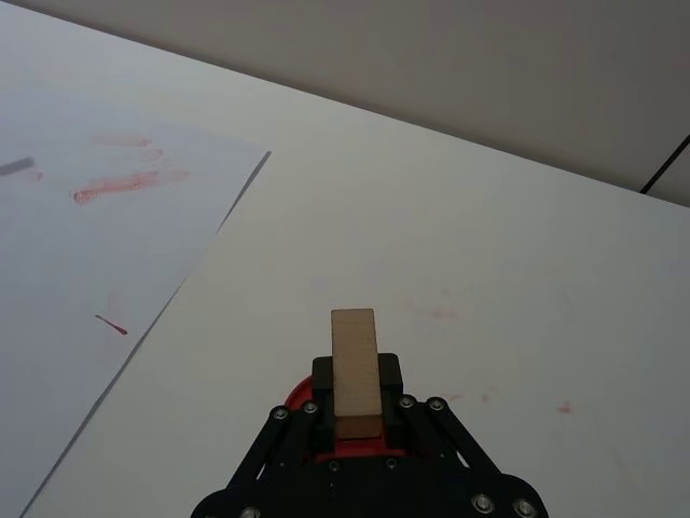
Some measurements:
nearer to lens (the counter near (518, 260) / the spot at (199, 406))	The spot at (199, 406).
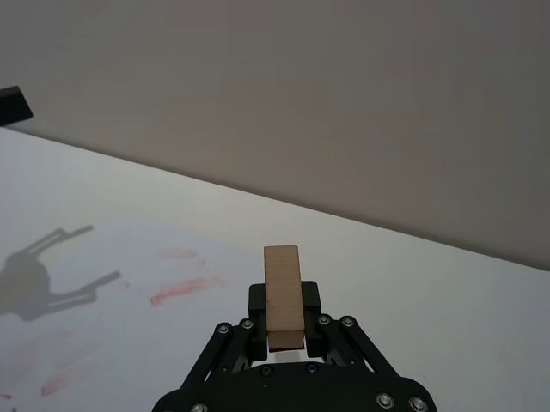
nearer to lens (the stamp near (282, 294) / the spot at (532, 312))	The stamp near (282, 294).
